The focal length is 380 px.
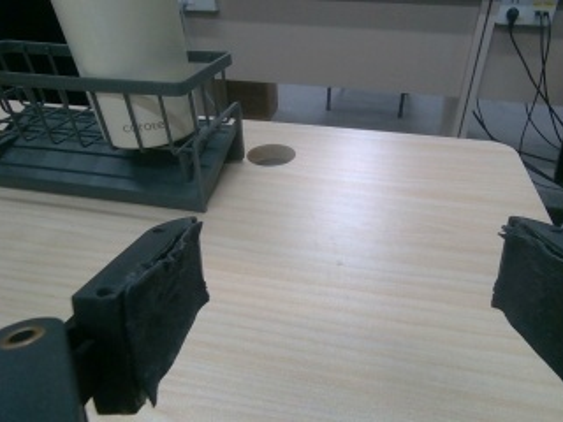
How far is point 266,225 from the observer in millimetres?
300

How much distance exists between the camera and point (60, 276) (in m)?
0.265

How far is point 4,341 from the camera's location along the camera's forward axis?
0.200 feet

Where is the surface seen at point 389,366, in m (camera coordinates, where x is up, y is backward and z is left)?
(-0.081, -0.195, -0.057)

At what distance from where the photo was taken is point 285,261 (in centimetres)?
26.6

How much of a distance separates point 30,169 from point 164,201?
13.5 cm

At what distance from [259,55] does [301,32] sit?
0.207 metres

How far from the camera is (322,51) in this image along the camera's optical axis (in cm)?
150.0

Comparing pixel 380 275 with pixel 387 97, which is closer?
pixel 380 275

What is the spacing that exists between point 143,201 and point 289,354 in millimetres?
190

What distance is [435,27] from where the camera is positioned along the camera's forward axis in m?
1.333

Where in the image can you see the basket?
(206,62)

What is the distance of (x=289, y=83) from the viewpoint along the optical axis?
1.626 metres

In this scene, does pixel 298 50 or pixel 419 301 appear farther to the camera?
pixel 298 50

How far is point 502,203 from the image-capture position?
1.020ft

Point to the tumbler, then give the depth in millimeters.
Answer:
[131, 62], 274 millimeters

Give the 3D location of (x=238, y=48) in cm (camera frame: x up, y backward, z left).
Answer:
(67.2, -159.6, 17.3)
